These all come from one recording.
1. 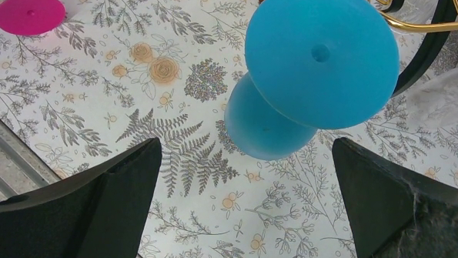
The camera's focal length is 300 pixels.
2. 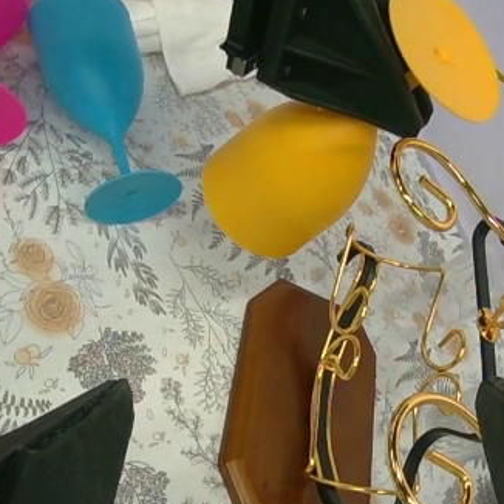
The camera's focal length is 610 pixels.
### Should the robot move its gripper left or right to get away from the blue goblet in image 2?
Right

